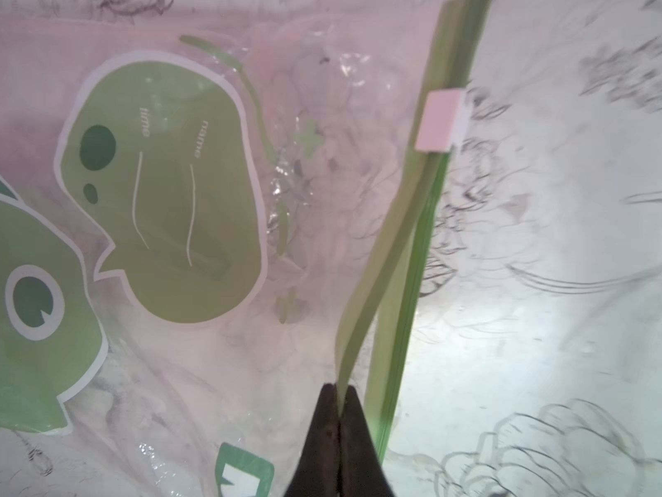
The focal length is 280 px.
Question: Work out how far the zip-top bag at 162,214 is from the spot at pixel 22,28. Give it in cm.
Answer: approximately 13.7 cm

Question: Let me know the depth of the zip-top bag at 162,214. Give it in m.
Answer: approximately 0.171 m

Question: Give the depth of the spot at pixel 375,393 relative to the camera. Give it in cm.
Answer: approximately 16.2 cm

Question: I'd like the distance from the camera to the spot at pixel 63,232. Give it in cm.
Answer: approximately 18.8 cm

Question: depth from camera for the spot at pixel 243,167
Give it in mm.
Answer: approximately 158 mm

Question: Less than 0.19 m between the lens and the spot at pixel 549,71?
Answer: yes

